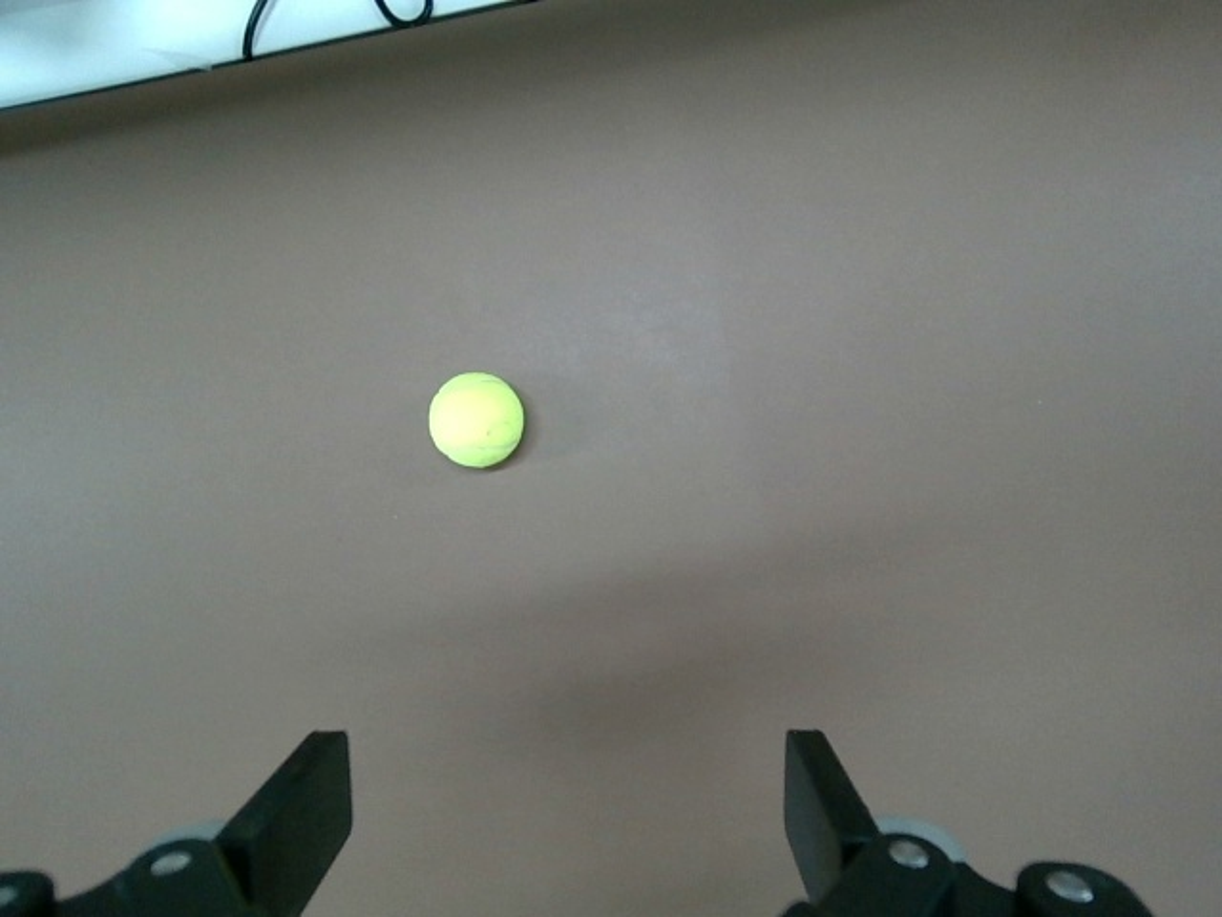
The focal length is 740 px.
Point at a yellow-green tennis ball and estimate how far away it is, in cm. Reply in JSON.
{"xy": [478, 419], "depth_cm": 55.1}
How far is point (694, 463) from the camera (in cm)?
58.2
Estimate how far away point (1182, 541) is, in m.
0.575
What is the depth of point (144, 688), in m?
0.601
